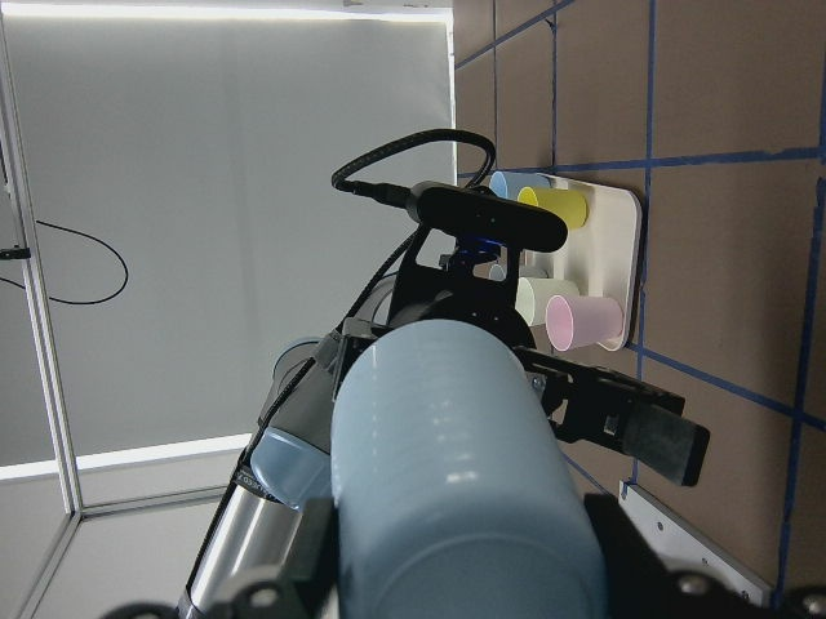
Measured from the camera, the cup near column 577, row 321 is 78.8 cm away.
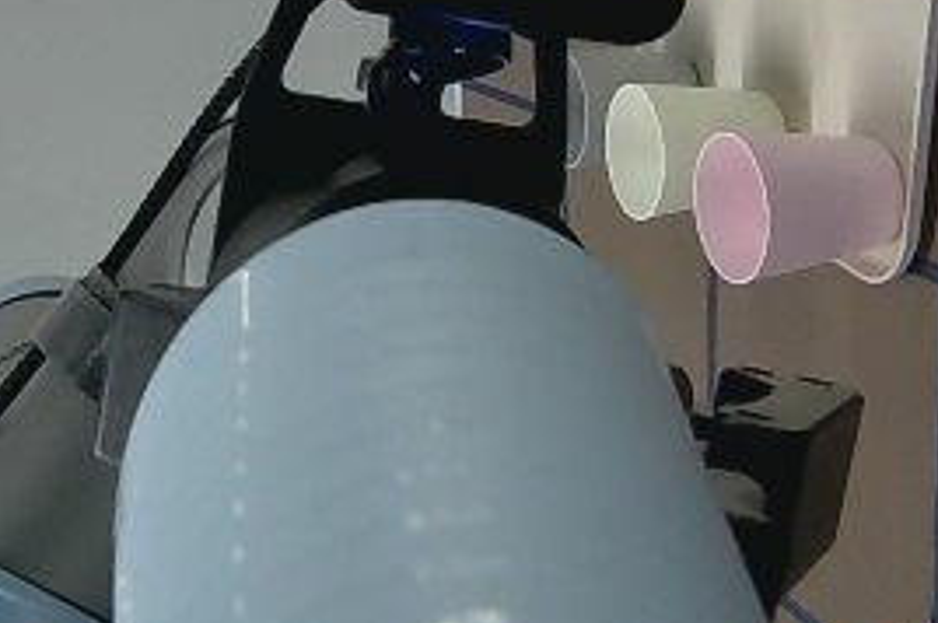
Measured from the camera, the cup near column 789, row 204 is 78.9 cm away.
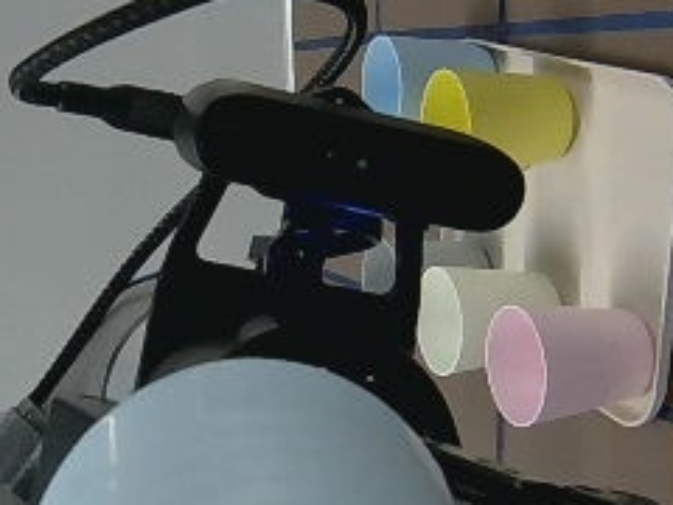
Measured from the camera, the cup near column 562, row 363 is 78.9 cm away.
